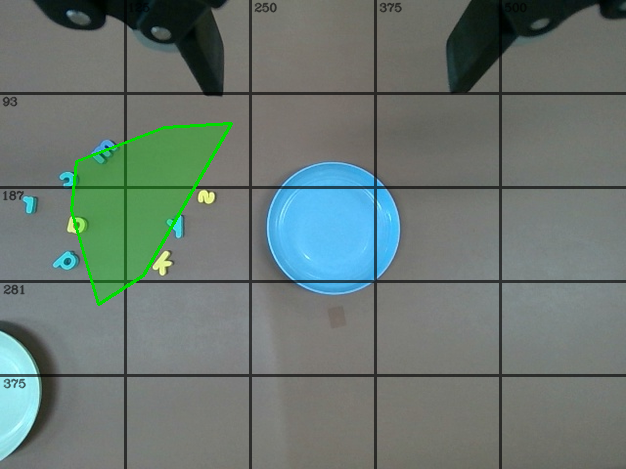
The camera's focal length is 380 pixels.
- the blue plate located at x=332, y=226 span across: 0.199m.
